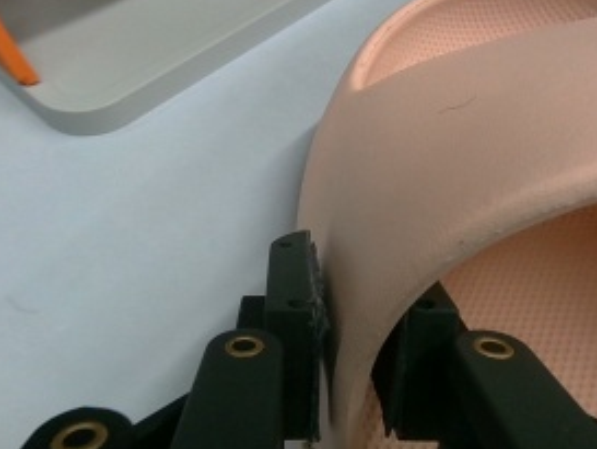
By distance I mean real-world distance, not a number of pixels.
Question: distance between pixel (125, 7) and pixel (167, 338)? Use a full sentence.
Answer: Pixel (167, 338) lies at a distance from pixel (125, 7) of about 161 mm.

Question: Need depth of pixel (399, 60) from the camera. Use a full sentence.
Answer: Measured from the camera, pixel (399, 60) is 164 mm away.

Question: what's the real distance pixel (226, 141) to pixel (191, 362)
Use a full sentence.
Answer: The actual distance between pixel (226, 141) and pixel (191, 362) is close to 87 mm.

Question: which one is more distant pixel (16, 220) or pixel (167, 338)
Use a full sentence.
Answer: In terms of distance to the camera, between pixel (16, 220) and pixel (167, 338) the larger belongs to pixel (16, 220).

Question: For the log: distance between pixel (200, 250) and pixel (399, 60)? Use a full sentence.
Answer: The Euclidean distance from pixel (200, 250) to pixel (399, 60) measures 93 mm.

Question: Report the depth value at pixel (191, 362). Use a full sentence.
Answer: Pixel (191, 362) lies at roughly 134 mm from the camera.

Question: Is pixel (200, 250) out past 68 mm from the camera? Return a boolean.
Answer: true

